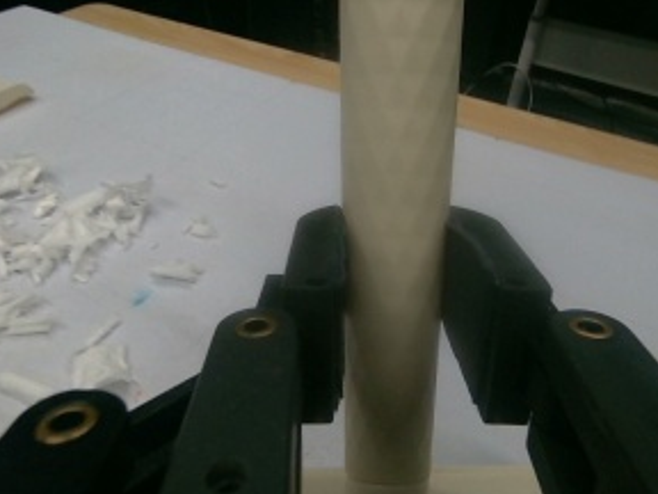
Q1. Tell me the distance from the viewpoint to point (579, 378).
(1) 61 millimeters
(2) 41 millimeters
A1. 1

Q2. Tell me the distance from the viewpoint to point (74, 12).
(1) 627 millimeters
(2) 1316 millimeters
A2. 1

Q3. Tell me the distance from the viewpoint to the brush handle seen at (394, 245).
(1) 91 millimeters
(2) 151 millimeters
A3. 1

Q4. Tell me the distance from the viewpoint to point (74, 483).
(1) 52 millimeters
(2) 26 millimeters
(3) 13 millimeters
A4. 1

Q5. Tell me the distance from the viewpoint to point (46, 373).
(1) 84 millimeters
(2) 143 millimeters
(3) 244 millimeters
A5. 3

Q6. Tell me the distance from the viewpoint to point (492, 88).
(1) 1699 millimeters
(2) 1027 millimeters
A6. 1

